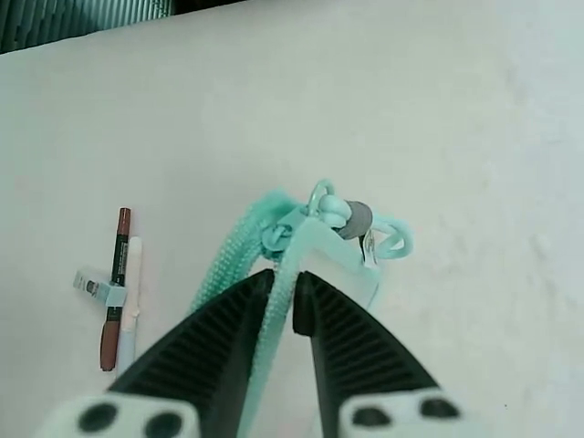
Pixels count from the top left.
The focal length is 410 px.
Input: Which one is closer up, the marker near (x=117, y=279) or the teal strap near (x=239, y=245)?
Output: teal strap
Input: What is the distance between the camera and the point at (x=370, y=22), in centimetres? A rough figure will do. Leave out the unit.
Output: 32
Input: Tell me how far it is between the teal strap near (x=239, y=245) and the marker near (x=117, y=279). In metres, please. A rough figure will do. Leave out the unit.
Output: 0.24
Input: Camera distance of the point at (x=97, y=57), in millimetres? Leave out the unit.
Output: 383
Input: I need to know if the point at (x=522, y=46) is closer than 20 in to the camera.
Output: yep
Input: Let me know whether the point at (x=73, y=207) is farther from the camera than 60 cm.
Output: nope
